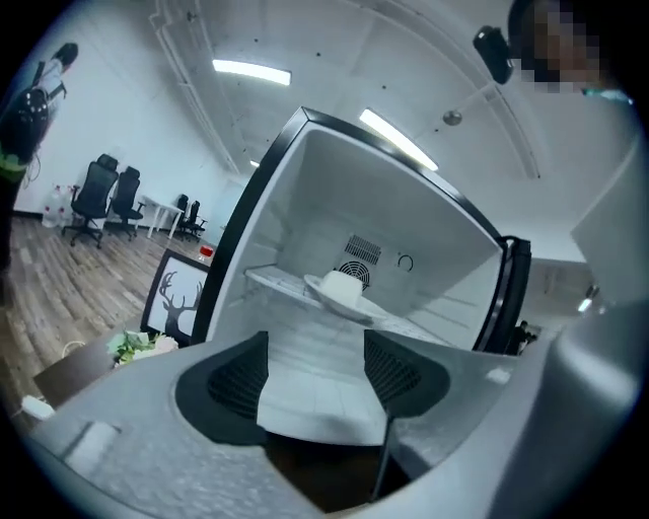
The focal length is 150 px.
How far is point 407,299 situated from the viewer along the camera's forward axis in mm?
373

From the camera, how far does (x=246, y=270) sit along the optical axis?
0.174m

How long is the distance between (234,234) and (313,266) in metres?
0.232

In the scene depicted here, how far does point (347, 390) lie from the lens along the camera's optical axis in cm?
28.4

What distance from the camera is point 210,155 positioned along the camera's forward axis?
3.165 meters

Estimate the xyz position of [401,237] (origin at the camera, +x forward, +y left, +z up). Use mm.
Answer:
(343, -188, 49)

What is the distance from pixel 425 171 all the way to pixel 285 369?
1.442 feet

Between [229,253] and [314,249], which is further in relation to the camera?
[314,249]

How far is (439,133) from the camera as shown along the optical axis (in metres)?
1.270

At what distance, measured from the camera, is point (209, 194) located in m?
3.521

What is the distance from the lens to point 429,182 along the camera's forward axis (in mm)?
163

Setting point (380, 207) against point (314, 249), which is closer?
point (380, 207)

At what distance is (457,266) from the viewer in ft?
0.856

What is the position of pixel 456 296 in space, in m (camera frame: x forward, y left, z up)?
(0.240, -0.264, -0.076)

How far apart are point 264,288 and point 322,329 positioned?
0.179m

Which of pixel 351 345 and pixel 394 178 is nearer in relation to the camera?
pixel 394 178

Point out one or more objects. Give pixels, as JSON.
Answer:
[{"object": "plate", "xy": [348, 310]}]

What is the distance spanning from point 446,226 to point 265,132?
4669mm
